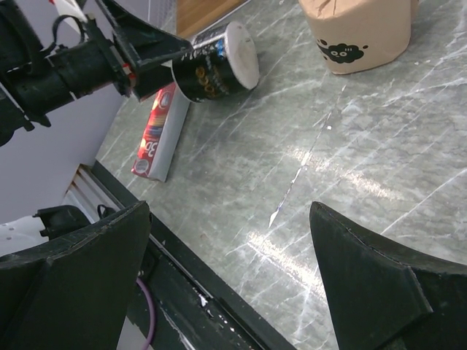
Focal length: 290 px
Must the tan-brown paper towel roll at (360,34) go left or right to be in the horizontal centre of the picture? -> left
which direction does the black-wrapped roll at (221,68) need to be dragged to reach the tan-brown paper towel roll at (360,34), right or left? -> right
With a forward move of 9.4 cm, do the fingertips end up short of where they'd be level with the tan-brown paper towel roll at (360,34)? Reply YES or NO. -> YES.
